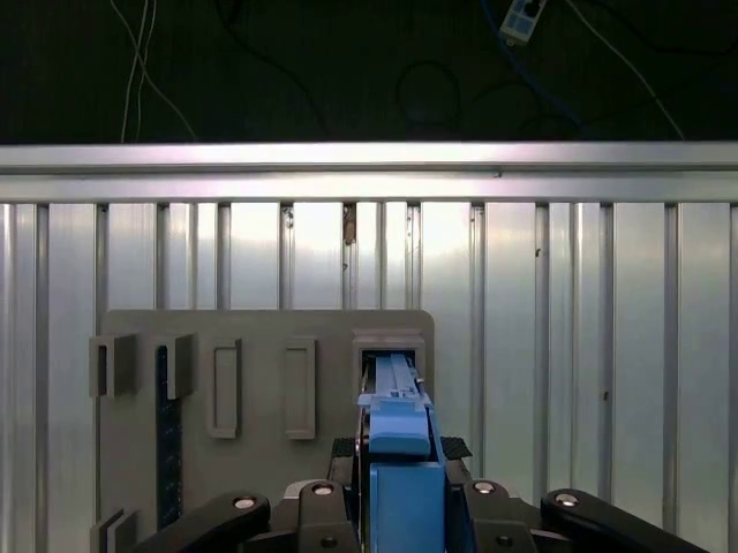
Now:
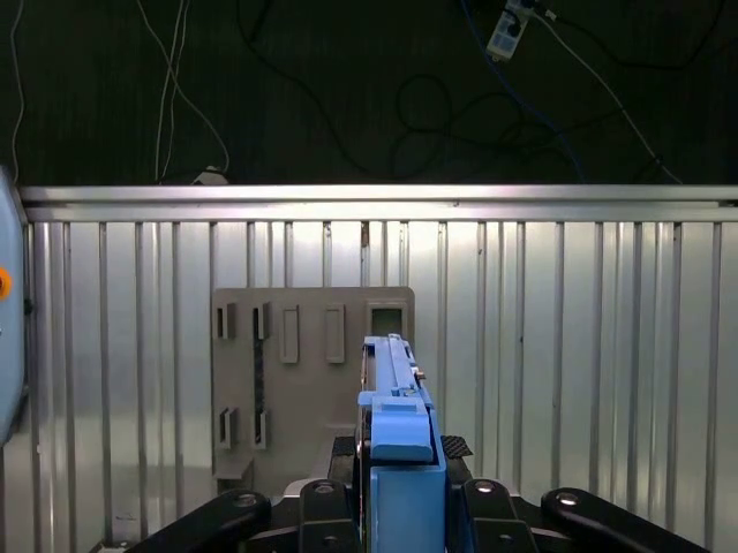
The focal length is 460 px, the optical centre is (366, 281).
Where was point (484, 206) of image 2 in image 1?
[545, 179]
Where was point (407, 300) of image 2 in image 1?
[423, 333]
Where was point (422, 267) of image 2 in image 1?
[444, 279]
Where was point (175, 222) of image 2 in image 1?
[42, 205]
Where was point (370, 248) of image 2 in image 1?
[358, 247]
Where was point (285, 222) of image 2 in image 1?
[219, 204]
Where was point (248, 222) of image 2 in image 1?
[159, 204]
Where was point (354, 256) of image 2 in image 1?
[332, 261]
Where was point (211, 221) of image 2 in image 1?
[99, 203]
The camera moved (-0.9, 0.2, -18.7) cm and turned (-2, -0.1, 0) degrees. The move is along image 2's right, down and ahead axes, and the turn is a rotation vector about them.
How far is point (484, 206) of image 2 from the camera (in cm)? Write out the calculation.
Same point in image 1: (545, 179)
Lens distortion: small
Corrected for the turn = (545, 179) rotated by (2, 0.1, 0) degrees = (547, 162)
Disparity in x = 547 − 484 = 63 px
Pixels from centre = 547 − 366 = 181 px
Depth = (focal length × move right − pixels from centre × move ahead) ÷ disparity = (460 × (-0.9) − 181 × (-18.7)) ÷ 63 = (-414 − (-3384.7)) ÷ 63 = 2970.7 ÷ 63 = 47.2 cm
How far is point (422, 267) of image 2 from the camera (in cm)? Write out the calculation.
Same point in image 1: (444, 279)
Lens distortion: small
Corrected for the turn = (444, 279) rotated by (2, 0.1, 0) degrees = (445, 263)
Disparity in x = 445 − 422 = 23 px
Pixels from centre = 445 − 366 = 79 px
Depth = (focal length × move right − pixels from centre × move ahead) ÷ disparity = (460 × (-0.9) − 79 × (-18.7)) ÷ 23 = (-414 − (-1477.3)) ÷ 23 = 1063.3 ÷ 23 = 46.2 cm
